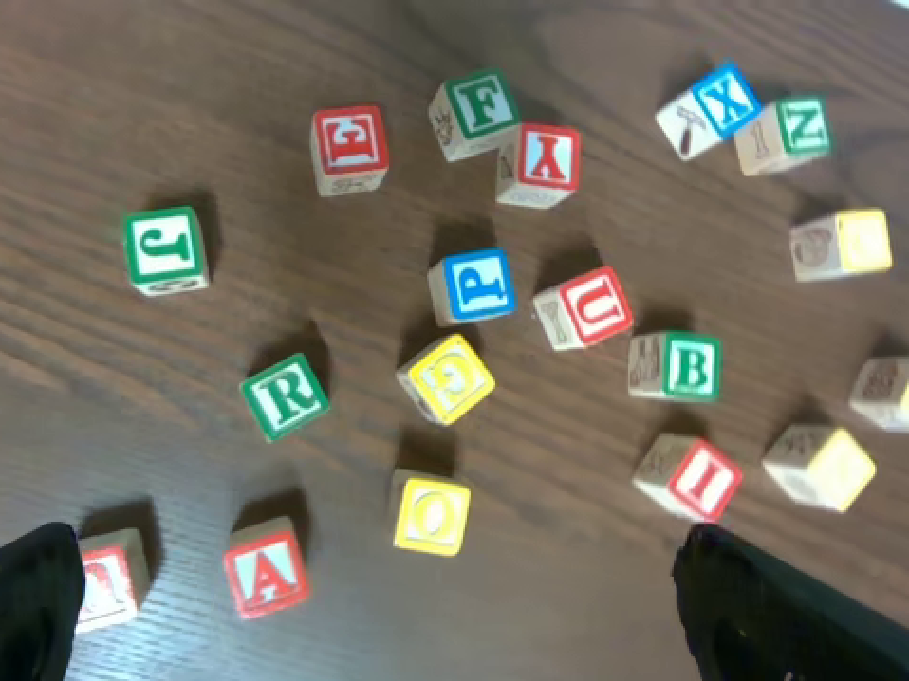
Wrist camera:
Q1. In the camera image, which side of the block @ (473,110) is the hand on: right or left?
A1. left

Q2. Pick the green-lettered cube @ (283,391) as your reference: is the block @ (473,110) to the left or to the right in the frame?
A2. right

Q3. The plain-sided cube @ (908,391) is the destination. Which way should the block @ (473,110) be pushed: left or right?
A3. right

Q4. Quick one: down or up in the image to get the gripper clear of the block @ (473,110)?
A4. down

